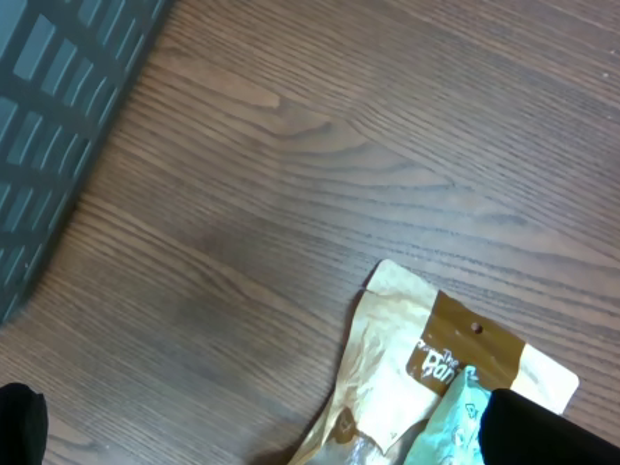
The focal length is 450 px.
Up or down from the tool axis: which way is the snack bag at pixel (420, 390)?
You'd move down.

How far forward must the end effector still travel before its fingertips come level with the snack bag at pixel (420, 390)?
5.7 inches from the fingertips.

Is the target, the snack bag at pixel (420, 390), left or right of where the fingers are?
Pretty sure it's right.

